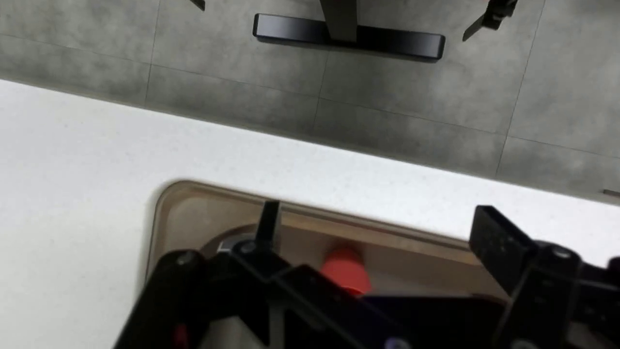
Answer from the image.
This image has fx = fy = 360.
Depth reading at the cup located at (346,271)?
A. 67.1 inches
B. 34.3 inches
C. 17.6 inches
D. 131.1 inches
C.
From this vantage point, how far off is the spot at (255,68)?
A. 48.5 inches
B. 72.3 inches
A.
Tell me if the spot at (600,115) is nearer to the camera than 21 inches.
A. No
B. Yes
A.
